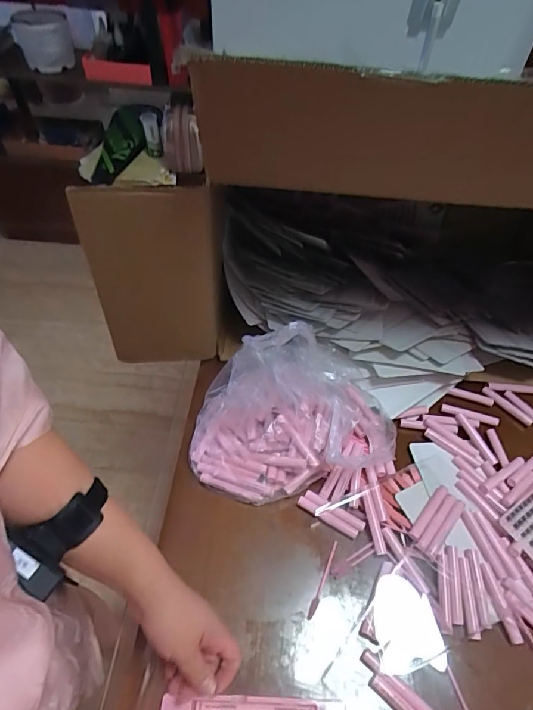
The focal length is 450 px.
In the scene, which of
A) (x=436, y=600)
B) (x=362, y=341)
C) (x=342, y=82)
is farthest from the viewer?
(x=362, y=341)

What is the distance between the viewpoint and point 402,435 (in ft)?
2.25

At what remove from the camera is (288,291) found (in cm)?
69.4

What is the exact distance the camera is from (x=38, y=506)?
15.08 inches

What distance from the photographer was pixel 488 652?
1.670 ft

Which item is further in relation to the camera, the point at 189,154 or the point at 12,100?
the point at 12,100

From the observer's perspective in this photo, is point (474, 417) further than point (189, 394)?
No

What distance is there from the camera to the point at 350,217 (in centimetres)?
76.4

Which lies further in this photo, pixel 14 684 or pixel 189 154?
pixel 189 154

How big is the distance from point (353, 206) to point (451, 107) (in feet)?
1.17

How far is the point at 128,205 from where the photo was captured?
0.52m

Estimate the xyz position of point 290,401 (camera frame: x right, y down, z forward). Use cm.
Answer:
(3.3, 6.5, 62.1)

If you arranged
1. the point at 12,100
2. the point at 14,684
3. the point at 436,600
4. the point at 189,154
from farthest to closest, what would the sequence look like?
the point at 12,100, the point at 189,154, the point at 436,600, the point at 14,684

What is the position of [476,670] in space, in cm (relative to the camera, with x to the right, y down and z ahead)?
(23.5, 35.4, 49.9)

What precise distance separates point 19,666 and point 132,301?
437mm

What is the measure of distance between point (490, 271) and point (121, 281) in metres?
0.59

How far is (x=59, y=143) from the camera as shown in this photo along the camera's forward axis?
2.04 m

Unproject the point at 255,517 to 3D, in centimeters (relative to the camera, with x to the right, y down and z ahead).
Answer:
(-1.5, 22.2, 60.6)

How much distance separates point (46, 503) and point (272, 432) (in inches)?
11.90

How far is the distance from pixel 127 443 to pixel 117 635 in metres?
0.70

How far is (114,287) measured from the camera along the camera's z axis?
60.7cm

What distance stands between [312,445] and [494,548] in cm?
26.3

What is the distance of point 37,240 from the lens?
223.6 centimetres
